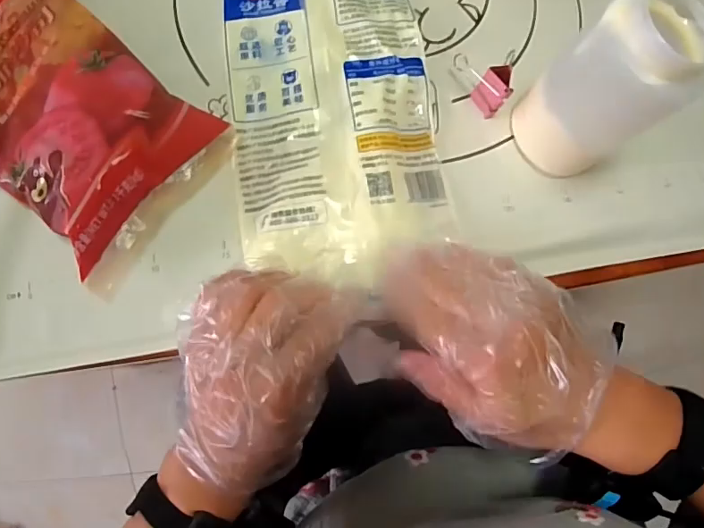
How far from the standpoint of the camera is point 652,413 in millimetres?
266

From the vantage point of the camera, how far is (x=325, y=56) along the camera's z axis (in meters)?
0.347

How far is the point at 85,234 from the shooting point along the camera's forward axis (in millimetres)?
289

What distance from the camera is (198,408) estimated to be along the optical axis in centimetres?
29.3

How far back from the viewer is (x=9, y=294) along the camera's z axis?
0.314 metres

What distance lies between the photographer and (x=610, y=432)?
0.872 feet

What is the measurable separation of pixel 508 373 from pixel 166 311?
7.92 inches

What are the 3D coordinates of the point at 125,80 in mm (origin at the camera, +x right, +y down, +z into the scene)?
(-141, -111, 305)

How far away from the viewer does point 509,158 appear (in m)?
0.359

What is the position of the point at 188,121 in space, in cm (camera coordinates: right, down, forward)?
(-9.9, -8.4, 31.3)

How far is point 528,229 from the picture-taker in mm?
347

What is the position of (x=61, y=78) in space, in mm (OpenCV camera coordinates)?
(-190, -117, 303)

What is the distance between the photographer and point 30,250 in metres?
0.321
